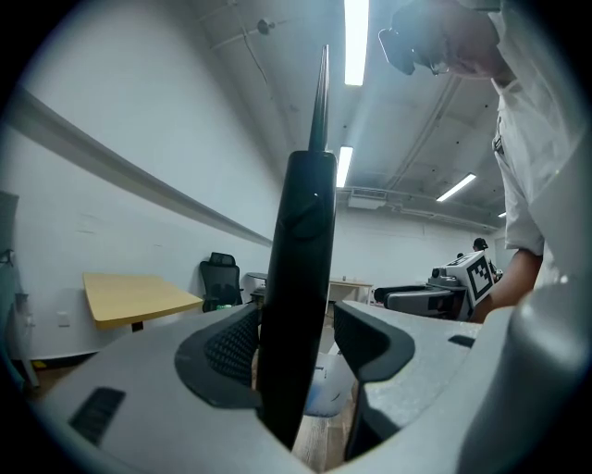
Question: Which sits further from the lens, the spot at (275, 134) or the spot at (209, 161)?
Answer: the spot at (275, 134)

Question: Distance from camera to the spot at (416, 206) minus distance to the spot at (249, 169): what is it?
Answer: about 4.7 ft

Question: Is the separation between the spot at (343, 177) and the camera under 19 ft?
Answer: yep

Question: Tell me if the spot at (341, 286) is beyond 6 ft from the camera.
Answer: yep

